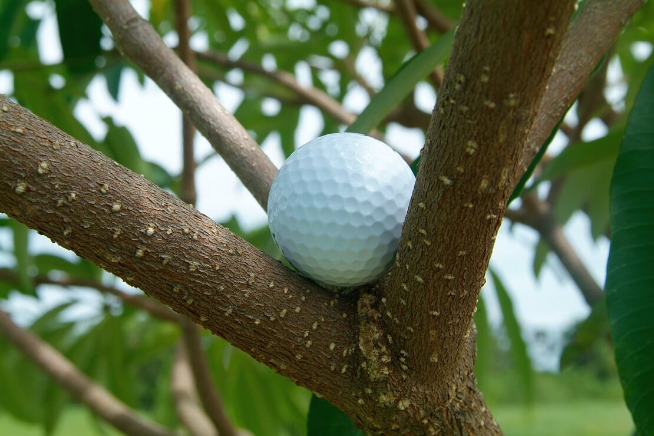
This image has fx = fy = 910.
Question: How far off is the white golf ball at x=340, y=208 from whoever took this picture?
Options: 11.7 centimetres | 25.1 centimetres
Answer: 25.1 centimetres

Question: depth of the spot at pixel x=32, y=198
Options: 6.3 centimetres | 23.0 centimetres | 12.1 centimetres
Answer: 23.0 centimetres

Question: In this picture, how far from the camera is the spot at pixel x=178, y=251?
Options: 23.6 centimetres | 13.9 centimetres
Answer: 23.6 centimetres

Question: what's the real distance the white golf ball at x=340, y=208 to the spot at pixel x=532, y=63
Options: 6.8 centimetres | 3.1 centimetres
Answer: 6.8 centimetres

Question: the depth at the spot at pixel x=532, y=63?
Options: 21.3 centimetres | 42.3 centimetres
Answer: 21.3 centimetres

Question: Tell me the distance from the camera to the spot at pixel x=471, y=147.
Options: 39.0 centimetres | 22.1 centimetres | 12.5 centimetres
Answer: 22.1 centimetres

Question: Distance from the spot at pixel x=471, y=147 to the spot at pixel x=178, y=251?
Options: 2.2 centimetres | 4.2 centimetres | 1.2 centimetres | 8.0 centimetres
Answer: 8.0 centimetres

